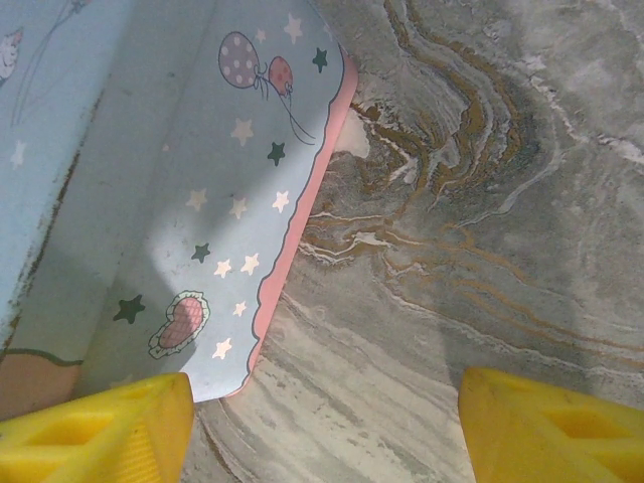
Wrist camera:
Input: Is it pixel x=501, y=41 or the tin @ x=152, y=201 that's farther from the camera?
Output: Pixel x=501, y=41 is further away.
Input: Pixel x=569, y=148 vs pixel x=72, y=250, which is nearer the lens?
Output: It looks like pixel x=72, y=250 is nearer.
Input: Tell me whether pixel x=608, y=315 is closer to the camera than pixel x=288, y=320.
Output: yes
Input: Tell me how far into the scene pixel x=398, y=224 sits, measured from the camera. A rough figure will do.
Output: Roughly 114 millimetres.
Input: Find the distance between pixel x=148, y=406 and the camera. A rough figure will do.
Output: 74 millimetres from the camera.
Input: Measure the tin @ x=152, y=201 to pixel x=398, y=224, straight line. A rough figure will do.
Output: They're about 66 millimetres apart.
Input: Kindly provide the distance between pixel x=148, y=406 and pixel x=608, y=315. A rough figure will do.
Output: It comes to 98 millimetres.
